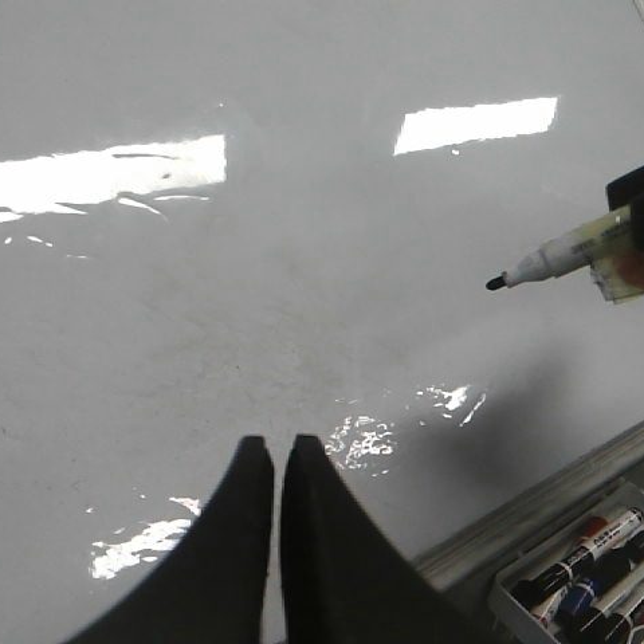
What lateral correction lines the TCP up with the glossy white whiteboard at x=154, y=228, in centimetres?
5.4 centimetres to the left, more or less.
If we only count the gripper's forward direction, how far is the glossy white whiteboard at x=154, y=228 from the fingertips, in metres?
Something like 0.191 metres.
